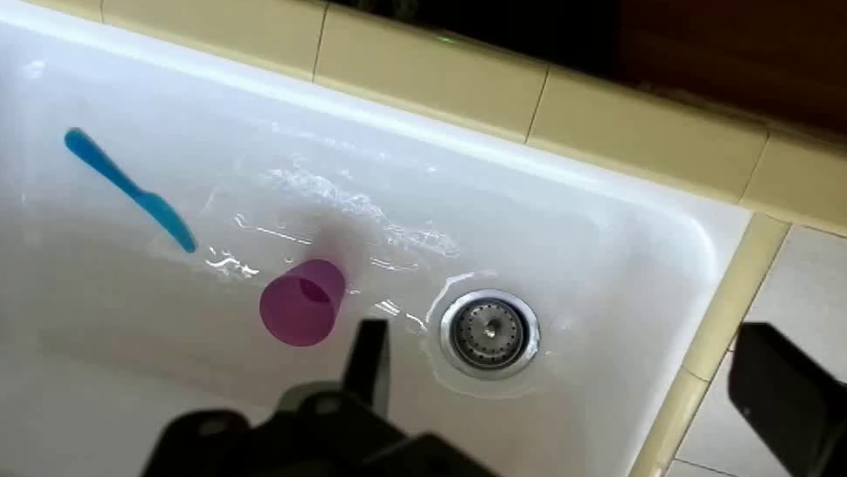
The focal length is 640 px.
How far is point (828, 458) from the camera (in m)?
0.094
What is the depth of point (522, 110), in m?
0.440
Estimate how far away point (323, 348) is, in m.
0.742
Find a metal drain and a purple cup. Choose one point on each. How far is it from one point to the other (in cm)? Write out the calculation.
Metal drain: at (488, 324), depth: about 71.9 cm
Purple cup: at (303, 296), depth: about 67.7 cm
Offset across the image: about 20.3 cm
Depth offset = 71.9 - 67.7 = 4.2 cm
Total distance = sqrt(offset across the image^2 + depth offset^2) = sqrt(20.3^2 + 4.2^2) = 20.7 cm
